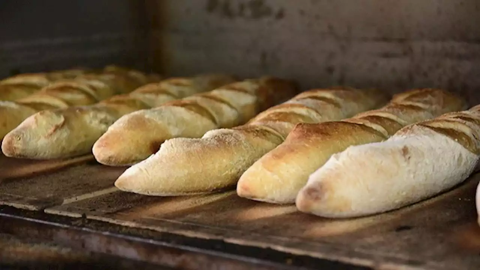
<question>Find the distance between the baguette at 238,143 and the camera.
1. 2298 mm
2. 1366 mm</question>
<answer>2</answer>
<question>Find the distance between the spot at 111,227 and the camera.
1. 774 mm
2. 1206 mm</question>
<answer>2</answer>
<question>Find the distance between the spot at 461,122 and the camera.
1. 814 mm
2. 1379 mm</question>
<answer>2</answer>
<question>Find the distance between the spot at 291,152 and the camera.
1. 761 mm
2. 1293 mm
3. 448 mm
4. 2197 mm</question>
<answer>2</answer>
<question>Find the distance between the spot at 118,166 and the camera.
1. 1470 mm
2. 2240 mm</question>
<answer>1</answer>
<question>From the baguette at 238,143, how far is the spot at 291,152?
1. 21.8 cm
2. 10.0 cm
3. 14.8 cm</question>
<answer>2</answer>
